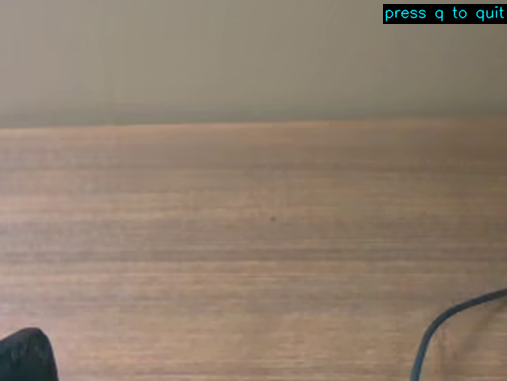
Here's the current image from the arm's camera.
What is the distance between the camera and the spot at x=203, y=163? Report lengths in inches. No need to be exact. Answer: It's 22 inches away.
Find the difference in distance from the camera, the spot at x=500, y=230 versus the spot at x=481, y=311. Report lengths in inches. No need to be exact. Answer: Just about 3 inches.
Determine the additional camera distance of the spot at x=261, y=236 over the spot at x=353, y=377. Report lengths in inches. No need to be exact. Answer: 5 inches, approximately.
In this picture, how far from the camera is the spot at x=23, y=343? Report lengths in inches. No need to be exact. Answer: I'd say 4 inches.
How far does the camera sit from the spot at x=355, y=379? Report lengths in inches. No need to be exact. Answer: It's roughly 13 inches from the lens.
